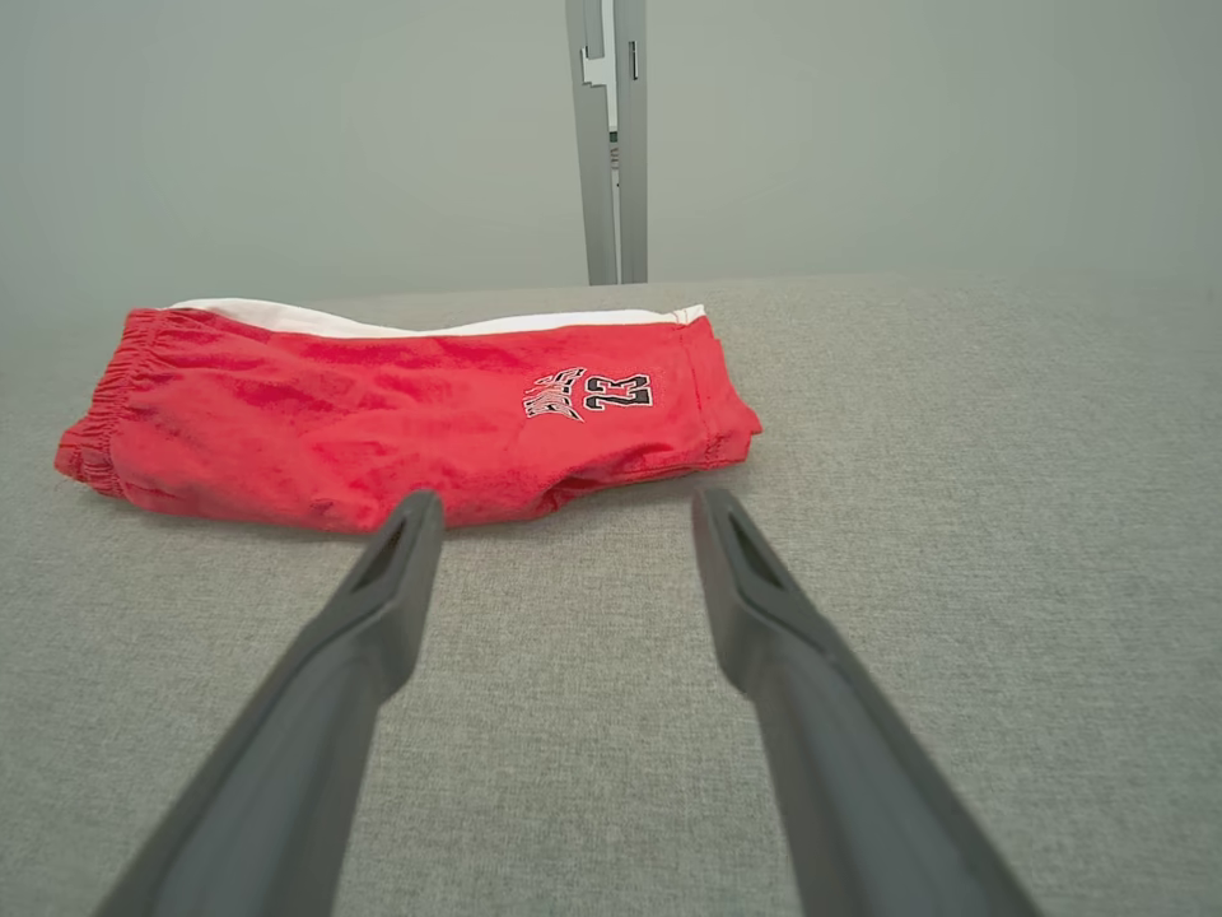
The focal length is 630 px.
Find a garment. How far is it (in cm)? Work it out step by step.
Location: (280, 415)
Endpoints: (89, 412), (758, 422)
Span in pixels = sqrt((758 - 89)^2 + (422 - 412)^2) = 669 px
Physical span: about 30.2 cm
Depth = focal length * physical span / span in pixels = 630 * 30.2 / 669 = 28.4 cm
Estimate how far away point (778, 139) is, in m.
0.68
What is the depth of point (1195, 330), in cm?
34.6
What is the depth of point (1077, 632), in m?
0.20
